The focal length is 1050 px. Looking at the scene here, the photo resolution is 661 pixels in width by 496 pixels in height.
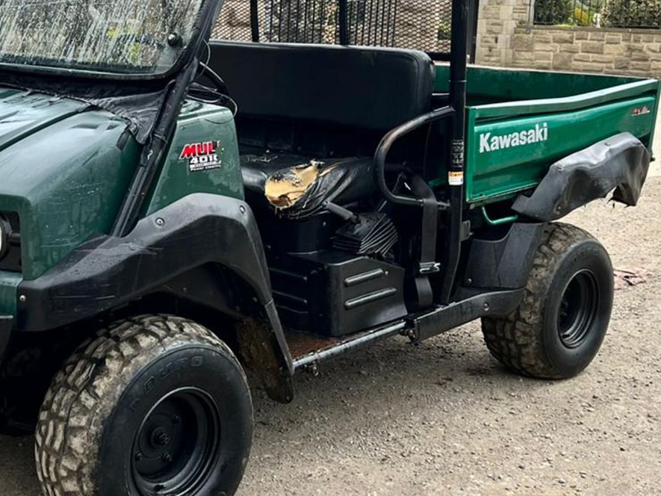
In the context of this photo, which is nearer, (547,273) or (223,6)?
(223,6)

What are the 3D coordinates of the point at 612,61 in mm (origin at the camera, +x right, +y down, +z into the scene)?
(5618, -3757, 21535)

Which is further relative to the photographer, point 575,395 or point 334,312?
point 575,395

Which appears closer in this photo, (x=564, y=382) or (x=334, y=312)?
(x=334, y=312)

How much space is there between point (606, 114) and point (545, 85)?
1.98 feet

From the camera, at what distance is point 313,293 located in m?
4.02

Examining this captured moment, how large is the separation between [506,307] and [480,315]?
0.50 ft

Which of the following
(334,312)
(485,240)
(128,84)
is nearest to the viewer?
(128,84)

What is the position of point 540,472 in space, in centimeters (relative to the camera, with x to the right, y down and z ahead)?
(80, 86, 422)

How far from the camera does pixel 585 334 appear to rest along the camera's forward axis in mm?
5327

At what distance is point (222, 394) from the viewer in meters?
3.42

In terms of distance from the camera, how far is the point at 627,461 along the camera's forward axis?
14.3ft

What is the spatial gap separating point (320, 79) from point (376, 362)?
1.53 m

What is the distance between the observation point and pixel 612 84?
18.7ft

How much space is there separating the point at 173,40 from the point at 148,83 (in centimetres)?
16

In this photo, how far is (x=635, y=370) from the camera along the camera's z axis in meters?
5.46

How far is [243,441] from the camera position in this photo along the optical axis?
3536mm

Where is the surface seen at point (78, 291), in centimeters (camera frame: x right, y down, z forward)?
(-71, 12, 294)

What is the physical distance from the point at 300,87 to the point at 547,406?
5.94ft

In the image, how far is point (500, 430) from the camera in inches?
181

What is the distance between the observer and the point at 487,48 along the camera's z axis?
69.6 ft

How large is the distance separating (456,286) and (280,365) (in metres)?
1.23

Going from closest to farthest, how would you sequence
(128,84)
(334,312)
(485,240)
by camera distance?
1. (128,84)
2. (334,312)
3. (485,240)
